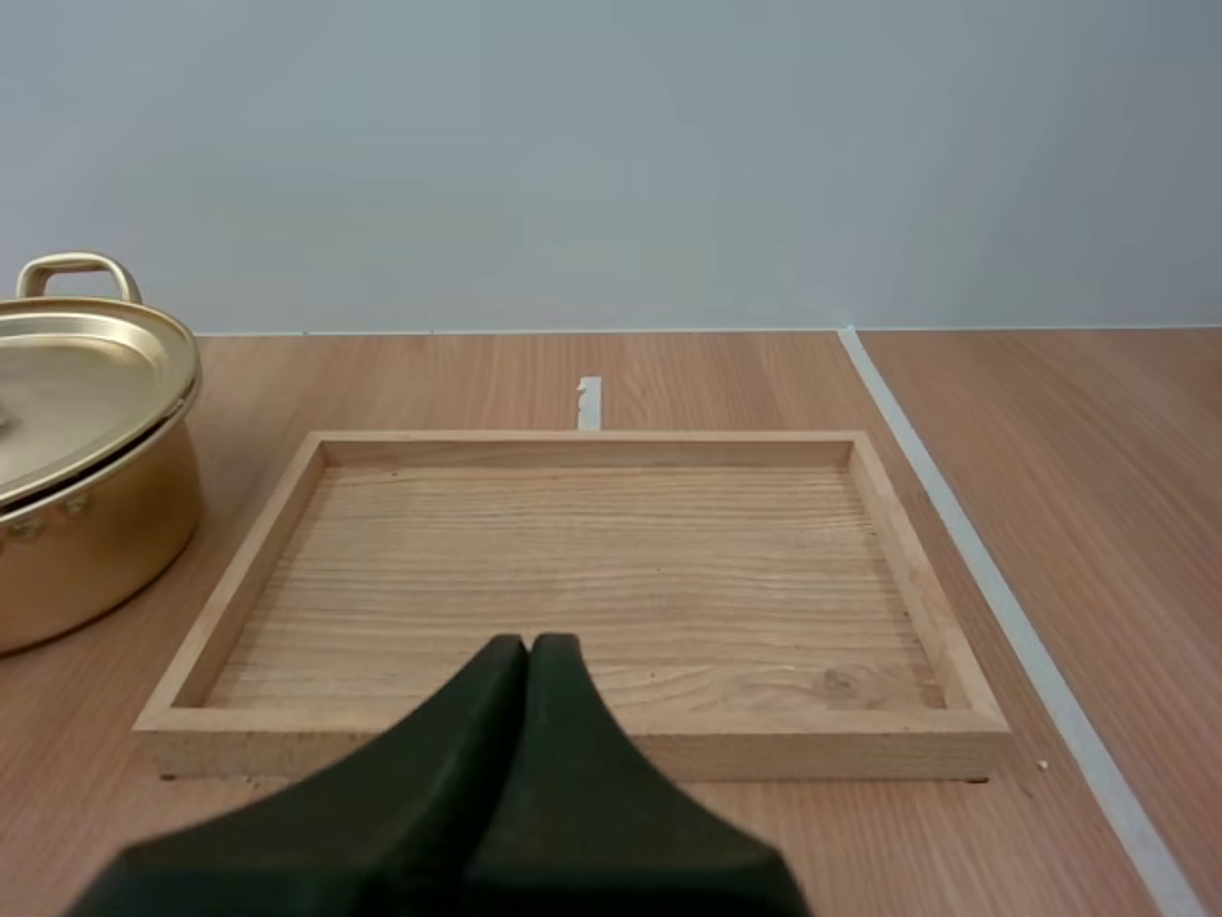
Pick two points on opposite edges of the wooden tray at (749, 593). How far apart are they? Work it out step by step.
Real size ≈ 25.8 cm
Edge pixels: (207, 605), (948, 605)
Apparent size = 948 − 207 = 741 px
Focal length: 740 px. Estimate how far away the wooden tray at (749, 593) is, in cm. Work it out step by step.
Depth = focal length × real size / apparent size = 740 × 25.8 / 741 = 25.8 cm
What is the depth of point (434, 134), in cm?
40.1
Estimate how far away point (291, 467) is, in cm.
32.6
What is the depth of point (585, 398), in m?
0.41
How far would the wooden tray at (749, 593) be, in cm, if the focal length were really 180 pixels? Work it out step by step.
Depth = focal length × real size / apparent size = 180 × 25.8 / 741 = 6.3 cm
